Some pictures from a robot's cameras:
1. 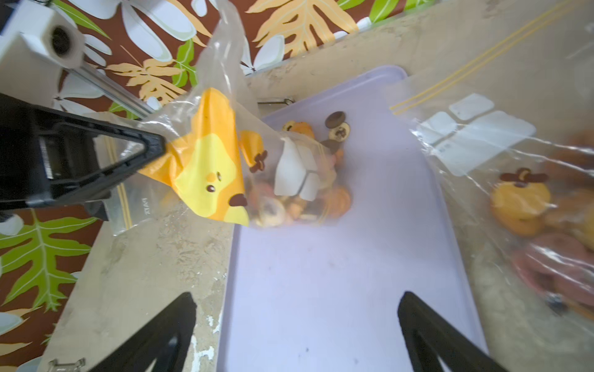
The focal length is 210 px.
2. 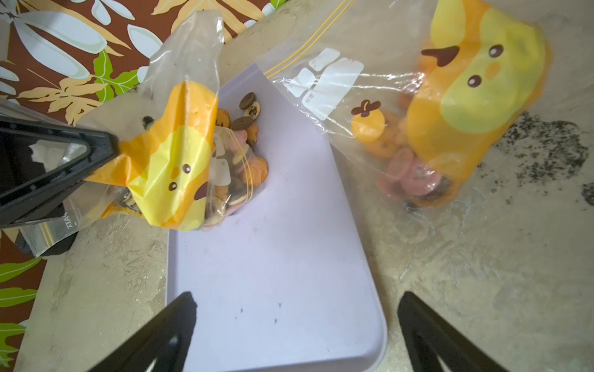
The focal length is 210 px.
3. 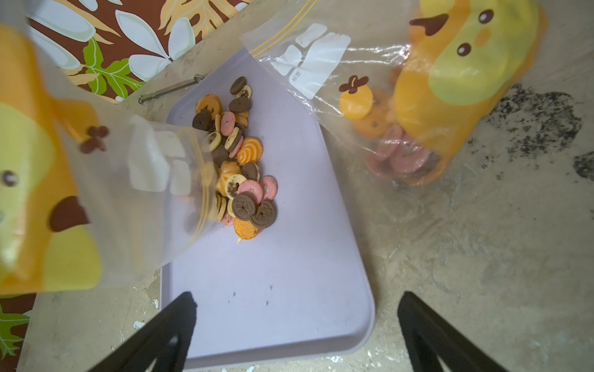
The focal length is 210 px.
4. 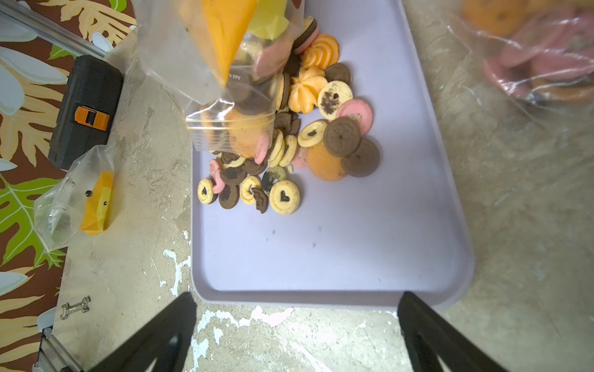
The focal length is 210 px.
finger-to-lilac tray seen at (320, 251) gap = 0.09 metres.
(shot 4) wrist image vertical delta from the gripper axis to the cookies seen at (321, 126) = 0.05 metres up.
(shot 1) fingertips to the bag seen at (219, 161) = 0.11 metres.
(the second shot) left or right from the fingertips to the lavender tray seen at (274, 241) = Left.
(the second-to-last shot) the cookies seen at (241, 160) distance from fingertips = 0.20 metres.
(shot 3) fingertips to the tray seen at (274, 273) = 0.13 metres.
